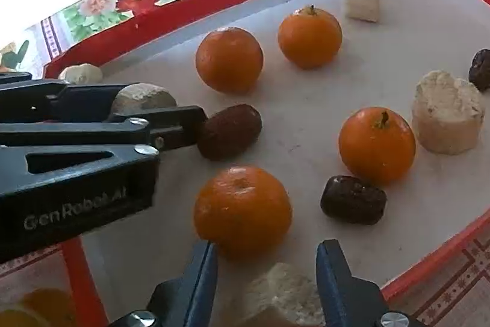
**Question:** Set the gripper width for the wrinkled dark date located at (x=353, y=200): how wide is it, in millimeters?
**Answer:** The real width of the wrinkled dark date located at (x=353, y=200) is roughly 17 mm.

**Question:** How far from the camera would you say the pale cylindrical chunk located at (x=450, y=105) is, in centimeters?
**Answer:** From the viewpoint of this photo, the pale cylindrical chunk located at (x=450, y=105) is 14.8 cm away.

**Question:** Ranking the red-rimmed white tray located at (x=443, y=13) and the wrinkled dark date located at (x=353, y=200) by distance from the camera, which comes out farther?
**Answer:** Of the red-rimmed white tray located at (x=443, y=13) and the wrinkled dark date located at (x=353, y=200), the camera is farther from the red-rimmed white tray.

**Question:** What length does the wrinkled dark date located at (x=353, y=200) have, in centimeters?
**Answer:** The physical length of the wrinkled dark date located at (x=353, y=200) comes to roughly 2.6 cm.

